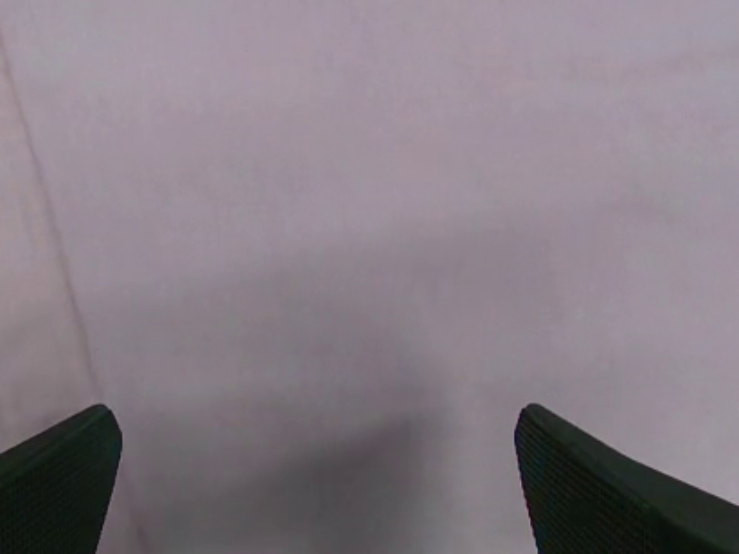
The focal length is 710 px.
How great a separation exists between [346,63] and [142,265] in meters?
0.070

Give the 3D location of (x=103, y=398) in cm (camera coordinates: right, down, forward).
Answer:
(-6.3, 2.9, 16.2)

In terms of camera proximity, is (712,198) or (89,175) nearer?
(89,175)

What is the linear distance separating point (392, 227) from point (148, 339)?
0.065m

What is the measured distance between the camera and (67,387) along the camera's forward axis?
161 millimetres

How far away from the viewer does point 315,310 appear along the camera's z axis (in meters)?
0.172

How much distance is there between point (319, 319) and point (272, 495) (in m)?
0.044

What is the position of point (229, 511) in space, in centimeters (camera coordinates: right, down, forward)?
(-3.4, 5.7, 16.5)

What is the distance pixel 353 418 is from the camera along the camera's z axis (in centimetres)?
17.2

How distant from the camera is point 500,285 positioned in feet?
0.594

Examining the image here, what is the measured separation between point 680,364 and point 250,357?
0.113 m

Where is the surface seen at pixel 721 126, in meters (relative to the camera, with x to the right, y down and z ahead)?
(0.094, -0.040, 0.195)

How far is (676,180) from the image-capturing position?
19.2 cm

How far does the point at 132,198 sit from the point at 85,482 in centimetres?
7.0

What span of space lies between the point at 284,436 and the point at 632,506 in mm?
96

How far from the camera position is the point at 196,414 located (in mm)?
165

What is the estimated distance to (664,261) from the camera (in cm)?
18.9

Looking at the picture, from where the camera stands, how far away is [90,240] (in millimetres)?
164

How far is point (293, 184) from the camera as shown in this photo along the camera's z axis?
17.3 cm

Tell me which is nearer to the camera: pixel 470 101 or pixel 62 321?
pixel 62 321
